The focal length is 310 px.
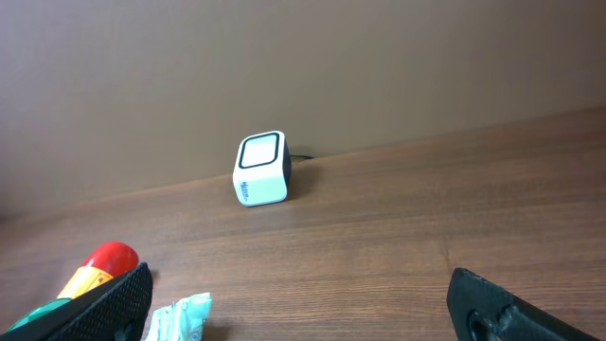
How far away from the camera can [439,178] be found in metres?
0.46

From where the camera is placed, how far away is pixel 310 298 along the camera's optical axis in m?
0.32

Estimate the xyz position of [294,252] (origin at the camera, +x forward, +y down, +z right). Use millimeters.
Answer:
(395, 107, -8)

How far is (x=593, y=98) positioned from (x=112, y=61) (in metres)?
0.88

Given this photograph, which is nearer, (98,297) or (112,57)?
(98,297)

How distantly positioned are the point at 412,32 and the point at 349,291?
0.42 m

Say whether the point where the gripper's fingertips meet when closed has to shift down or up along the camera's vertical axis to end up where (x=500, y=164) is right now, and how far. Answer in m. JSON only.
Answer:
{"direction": "up", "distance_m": 0.042}

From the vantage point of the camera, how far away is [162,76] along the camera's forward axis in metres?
0.60

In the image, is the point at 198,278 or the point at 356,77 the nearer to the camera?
the point at 198,278

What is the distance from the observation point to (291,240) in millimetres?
419

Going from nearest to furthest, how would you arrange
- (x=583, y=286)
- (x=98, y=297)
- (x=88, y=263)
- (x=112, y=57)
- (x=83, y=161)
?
1. (x=98, y=297)
2. (x=583, y=286)
3. (x=88, y=263)
4. (x=112, y=57)
5. (x=83, y=161)

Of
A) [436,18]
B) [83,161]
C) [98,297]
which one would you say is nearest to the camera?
[98,297]

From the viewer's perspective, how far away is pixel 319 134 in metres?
0.62

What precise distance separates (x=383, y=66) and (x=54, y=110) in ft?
2.32

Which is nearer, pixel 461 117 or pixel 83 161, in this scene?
pixel 461 117

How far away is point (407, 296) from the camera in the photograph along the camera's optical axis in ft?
0.96

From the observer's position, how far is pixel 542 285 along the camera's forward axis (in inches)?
10.49

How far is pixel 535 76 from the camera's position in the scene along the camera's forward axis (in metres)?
0.51

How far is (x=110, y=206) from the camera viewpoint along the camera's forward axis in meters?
0.71

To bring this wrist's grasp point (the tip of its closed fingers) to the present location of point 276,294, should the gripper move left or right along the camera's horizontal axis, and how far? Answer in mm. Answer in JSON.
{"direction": "left", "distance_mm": 26}

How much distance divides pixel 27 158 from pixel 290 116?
673mm

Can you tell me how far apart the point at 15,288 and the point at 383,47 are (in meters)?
0.73

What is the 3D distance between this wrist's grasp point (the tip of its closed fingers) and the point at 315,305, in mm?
241

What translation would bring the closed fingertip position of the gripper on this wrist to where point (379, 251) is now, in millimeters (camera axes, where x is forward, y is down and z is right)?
(262, 61, 92)

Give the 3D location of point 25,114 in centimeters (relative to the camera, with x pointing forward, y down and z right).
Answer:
(68.9, -12.5, -62.3)

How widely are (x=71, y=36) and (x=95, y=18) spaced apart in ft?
0.23

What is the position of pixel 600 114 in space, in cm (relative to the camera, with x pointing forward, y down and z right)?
(49.5, -9.0, 48.9)
